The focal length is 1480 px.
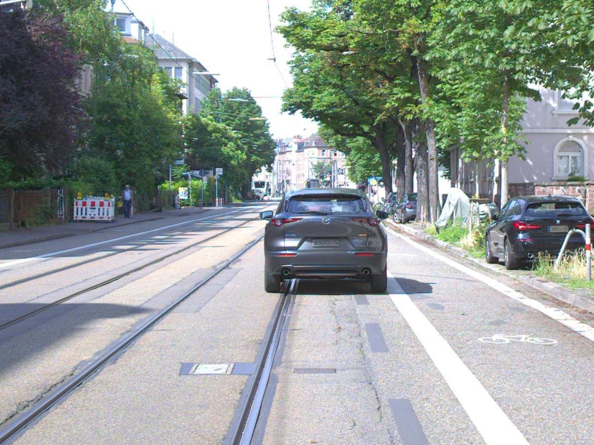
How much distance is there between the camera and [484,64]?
140 feet

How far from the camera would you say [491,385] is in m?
11.2

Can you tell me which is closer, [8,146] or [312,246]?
[312,246]

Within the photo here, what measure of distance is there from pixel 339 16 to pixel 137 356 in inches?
1926

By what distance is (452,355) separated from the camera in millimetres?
13298

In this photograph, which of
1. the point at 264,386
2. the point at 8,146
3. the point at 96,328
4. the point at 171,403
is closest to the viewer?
the point at 171,403

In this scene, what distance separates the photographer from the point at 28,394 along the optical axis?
10737mm

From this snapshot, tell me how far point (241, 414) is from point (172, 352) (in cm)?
379

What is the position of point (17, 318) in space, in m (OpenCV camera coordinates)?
(-3.23, 1.11, 17.18)

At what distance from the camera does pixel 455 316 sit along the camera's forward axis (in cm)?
1744

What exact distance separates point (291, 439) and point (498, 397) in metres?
2.45

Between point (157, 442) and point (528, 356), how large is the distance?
18.0 ft

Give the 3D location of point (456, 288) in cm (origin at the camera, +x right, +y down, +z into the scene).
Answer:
(243, 100, 2236)

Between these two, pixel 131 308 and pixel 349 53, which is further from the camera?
pixel 349 53

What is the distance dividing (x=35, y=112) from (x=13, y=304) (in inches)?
1276

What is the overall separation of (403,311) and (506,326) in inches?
77.1

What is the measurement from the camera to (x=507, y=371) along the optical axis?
12.2 metres

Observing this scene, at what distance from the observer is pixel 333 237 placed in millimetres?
20400

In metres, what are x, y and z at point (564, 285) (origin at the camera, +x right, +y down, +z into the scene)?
(4.00, 0.93, 21.99)

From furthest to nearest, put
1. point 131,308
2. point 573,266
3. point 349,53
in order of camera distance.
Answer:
point 349,53 → point 573,266 → point 131,308

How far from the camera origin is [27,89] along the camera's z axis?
5151cm

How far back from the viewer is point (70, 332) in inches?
604

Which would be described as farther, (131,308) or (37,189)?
(37,189)
